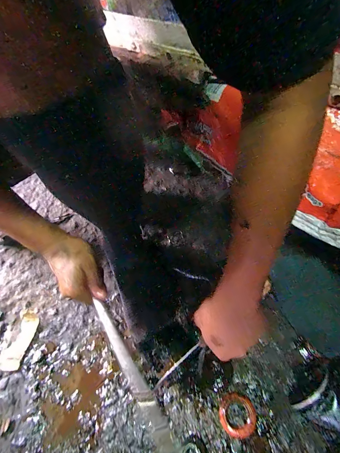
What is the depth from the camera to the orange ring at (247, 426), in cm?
38.2
